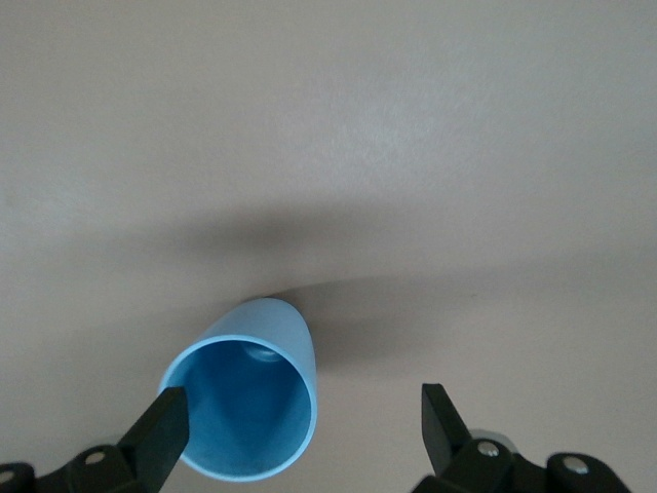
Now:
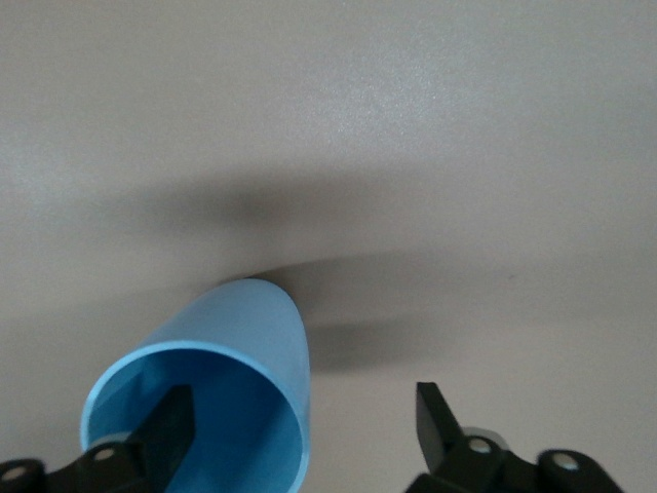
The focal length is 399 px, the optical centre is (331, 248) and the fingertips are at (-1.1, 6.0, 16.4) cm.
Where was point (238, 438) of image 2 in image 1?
[263, 417]
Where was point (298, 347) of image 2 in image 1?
[308, 347]
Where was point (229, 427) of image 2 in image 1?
[255, 410]
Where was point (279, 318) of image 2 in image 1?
[295, 326]
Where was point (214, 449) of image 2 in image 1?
[241, 427]
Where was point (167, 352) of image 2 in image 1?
[213, 345]
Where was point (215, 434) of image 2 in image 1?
[245, 415]
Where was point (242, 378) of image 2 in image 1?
[266, 367]
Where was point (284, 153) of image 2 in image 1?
[295, 194]
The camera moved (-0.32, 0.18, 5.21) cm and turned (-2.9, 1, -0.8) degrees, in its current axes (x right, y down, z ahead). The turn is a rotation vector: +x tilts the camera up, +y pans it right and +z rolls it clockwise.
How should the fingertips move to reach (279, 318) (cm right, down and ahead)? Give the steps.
Match in image 1: (295, 326)
Lens distortion: small
Corrected for the turn = (295, 326) rotated by (2.9, -1, 0.8) degrees = (287, 305)
Disparity in y = 305 - 318 = -13 px
Pixels from centre = 305 - 248 = 57 px
Depth = (focal length × move down - pixels from centre × move ahead) / disparity = (399 × 0.18 - 57 × 5.21) / (-13) = (71.82 - 296.97) / (-13) = -225.15 / (-13) = 17.3 cm
Right of the camera = (x - centre x) × depth / focal length = (279 - 331) × 17.3 / 399 = -2.3 cm
Down from the camera = (y - centre y) × depth / focal length = (318 - 248) × 17.3 / 399 = 3.0 cm
From the fingertips = (right, down, depth) - fingertips = (-2.3, 3.0, 17.3) - (-1.1, 6.0, 16.4) = (-1.2, -3.0, 0.9) cm
Between the fingers? no
